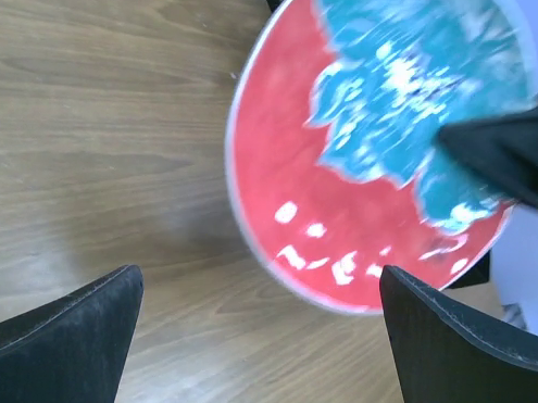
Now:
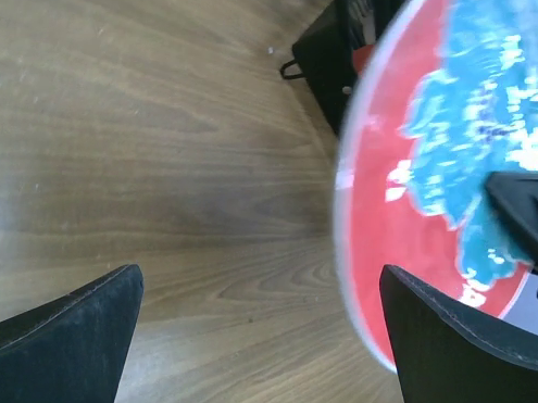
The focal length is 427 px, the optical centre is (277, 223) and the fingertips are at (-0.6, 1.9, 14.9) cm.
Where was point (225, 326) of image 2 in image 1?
[229, 337]
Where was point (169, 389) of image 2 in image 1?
[183, 401]
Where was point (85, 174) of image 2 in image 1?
[74, 232]
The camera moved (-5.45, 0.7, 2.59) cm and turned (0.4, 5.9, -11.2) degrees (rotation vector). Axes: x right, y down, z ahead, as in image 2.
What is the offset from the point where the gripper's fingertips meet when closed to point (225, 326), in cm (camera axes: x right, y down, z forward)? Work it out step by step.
Match in image 1: (229, 337)
Lens distortion: small
Without the rotation = (229, 337) rotated by (-0.4, -5.9, 11.2) degrees = (162, 326)
Disparity in x = 162 − 225 = -63 px
Pixels from centre = 162 − 277 = -115 px
Depth = (focal length × move right − pixels from centre × move ahead) ÷ disparity = (427 × (-5.45) − (-115) × 2.59) ÷ (-63) = (-2327.15 − (-297.85)) ÷ (-63) = -2029.3 ÷ (-63) = 32.2 cm
Right of the camera = (x − centre x) × depth ÷ focal length = (225 − 277) × 32.2 ÷ 427 = -3.9 cm
Down from the camera = (y − centre y) × depth ÷ focal length = (326 − 223) × 32.2 ÷ 427 = 7.8 cm
Offset = (right, down, depth) − fingertips = (-3.9, 7.8, 32.2) − (-0.6, 1.9, 14.9) = (-3.3, 5.9, 17.3) cm
If I closed now, would that point be between the fingertips? no
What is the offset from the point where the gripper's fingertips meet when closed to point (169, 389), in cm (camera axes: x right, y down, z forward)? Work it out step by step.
Match in image 1: (183, 401)
Lens distortion: small
Without the rotation = (183, 401) rotated by (-0.4, -5.9, 11.2) degrees = (101, 384)
Disparity in x = 101 − 169 = -68 px
Pixels from centre = 101 − 277 = -176 px
Depth = (focal length × move right − pixels from centre × move ahead) ÷ disparity = (427 × (-5.45) − (-176) × 2.59) ÷ (-68) = (-2327.15 − (-455.84)) ÷ (-68) = -1871.31 ÷ (-68) = 27.5 cm
Right of the camera ≈ -7.1 cm
Down from the camera ≈ 10.8 cm
Offset = (right, down, depth) − fingertips = (-7.1, 10.8, 27.5) − (-0.6, 1.9, 14.9) = (-6.5, 8.9, 12.6) cm
If I closed now, would that point be between the fingertips? no
